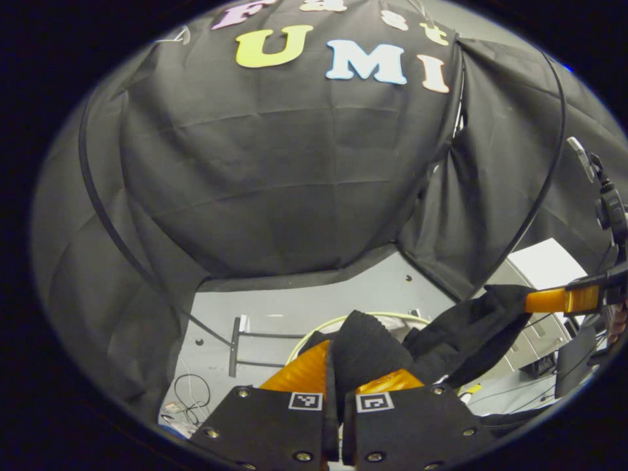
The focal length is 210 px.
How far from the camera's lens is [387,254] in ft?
3.940

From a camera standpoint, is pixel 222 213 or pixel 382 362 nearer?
pixel 382 362

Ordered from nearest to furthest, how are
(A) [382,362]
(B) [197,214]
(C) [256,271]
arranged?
(A) [382,362] → (B) [197,214] → (C) [256,271]

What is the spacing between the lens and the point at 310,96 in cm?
60.4

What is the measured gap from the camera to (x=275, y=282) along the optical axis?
1081 millimetres

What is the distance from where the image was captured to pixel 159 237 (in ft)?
2.468

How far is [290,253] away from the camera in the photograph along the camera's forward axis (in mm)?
1041

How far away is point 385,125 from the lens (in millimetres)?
700

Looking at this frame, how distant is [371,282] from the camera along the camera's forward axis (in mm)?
1020

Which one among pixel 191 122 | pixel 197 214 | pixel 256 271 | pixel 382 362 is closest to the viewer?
pixel 382 362

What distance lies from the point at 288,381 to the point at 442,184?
3.966ft

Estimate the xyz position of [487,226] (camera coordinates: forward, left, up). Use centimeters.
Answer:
(76.7, -84.1, 5.5)

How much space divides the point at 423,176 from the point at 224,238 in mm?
1046

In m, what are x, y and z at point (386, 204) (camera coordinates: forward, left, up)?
(0.963, -0.349, 0.174)

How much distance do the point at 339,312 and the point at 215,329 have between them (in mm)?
610

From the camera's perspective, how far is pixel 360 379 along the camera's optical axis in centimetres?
8.0

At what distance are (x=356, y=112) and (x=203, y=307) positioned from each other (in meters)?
1.264

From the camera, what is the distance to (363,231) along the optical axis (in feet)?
3.415

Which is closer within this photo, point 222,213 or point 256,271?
point 222,213

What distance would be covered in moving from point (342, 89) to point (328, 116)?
0.142m

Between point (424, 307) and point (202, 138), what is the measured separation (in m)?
1.253

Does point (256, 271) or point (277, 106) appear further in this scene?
point (256, 271)

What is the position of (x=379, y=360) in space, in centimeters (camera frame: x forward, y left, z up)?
(9.2, -3.4, -7.8)
